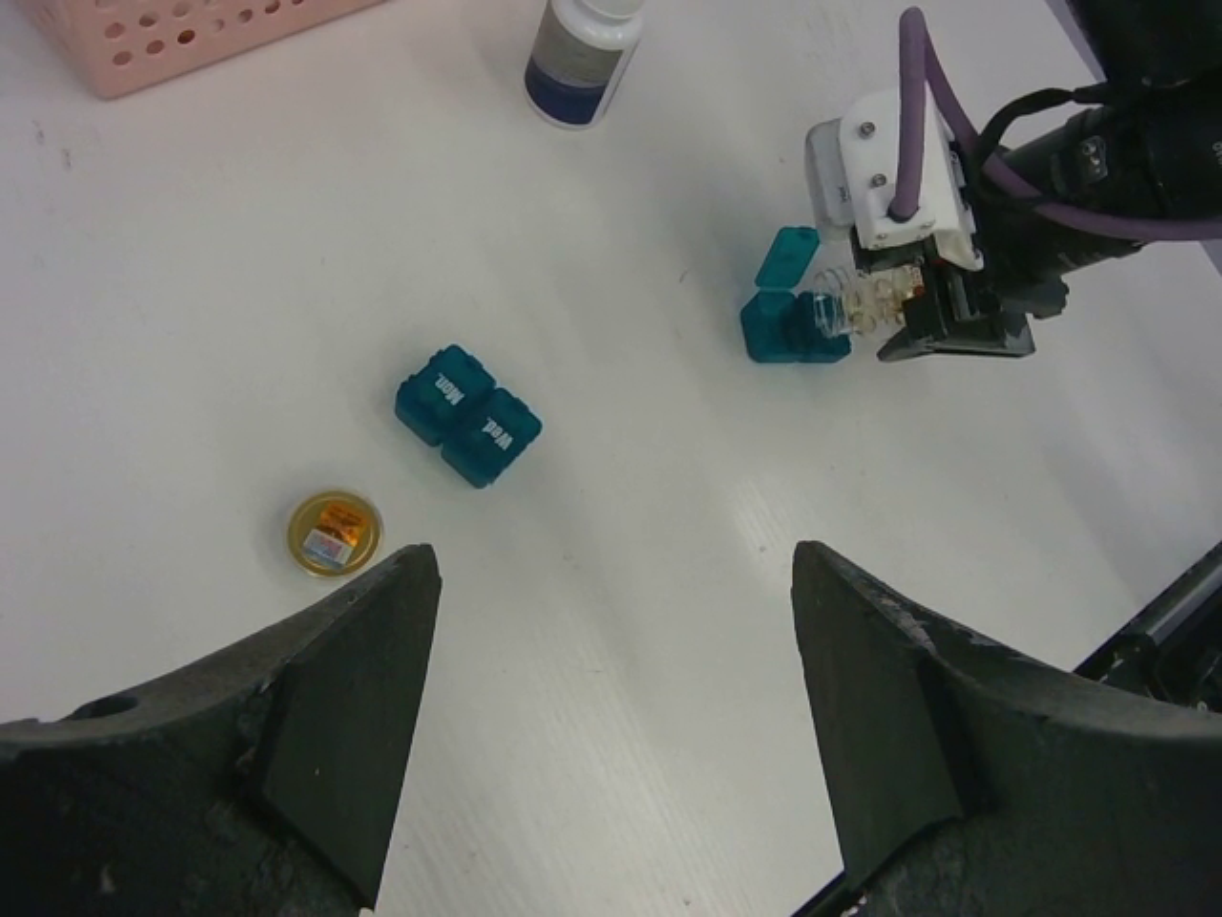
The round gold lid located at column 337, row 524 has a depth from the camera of 30.4 centimeters.
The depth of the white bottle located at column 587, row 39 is 36.9 centimeters.
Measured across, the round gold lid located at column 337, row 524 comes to 3.6 centimeters.
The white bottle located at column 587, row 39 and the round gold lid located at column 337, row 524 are 26.4 centimeters apart.
